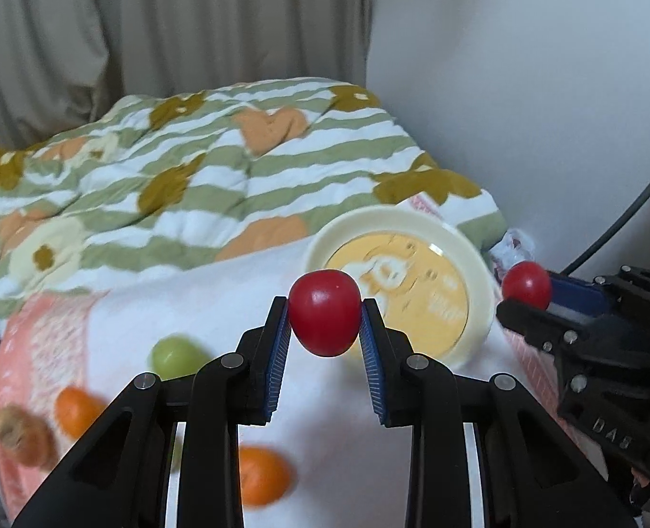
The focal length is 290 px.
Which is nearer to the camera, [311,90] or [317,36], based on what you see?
[311,90]

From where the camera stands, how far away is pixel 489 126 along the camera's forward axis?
0.659 m

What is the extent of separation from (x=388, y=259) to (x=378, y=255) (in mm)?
12

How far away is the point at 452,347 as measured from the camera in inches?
10.32

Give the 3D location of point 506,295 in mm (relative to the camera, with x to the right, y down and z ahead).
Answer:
(98, 19, 137)

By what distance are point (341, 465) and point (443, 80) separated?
38.68 inches

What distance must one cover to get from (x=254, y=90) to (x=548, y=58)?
984 mm

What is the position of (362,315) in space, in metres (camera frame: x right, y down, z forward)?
(0.014, 0.020, 0.110)

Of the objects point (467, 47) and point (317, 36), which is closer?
point (467, 47)

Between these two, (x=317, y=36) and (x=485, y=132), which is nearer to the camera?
(x=485, y=132)

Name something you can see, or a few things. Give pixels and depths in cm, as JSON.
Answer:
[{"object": "plate", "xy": [471, 264], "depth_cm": 30.2}, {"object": "small red fruit", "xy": [324, 320], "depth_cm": 10.6}]

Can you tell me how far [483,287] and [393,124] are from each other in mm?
691

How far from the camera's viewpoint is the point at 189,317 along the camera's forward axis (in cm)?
27.7

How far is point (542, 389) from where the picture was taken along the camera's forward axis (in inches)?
9.07

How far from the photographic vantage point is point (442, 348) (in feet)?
0.871

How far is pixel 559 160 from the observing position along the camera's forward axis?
0.492m

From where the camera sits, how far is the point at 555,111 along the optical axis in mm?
446

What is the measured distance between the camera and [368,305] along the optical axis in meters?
0.112
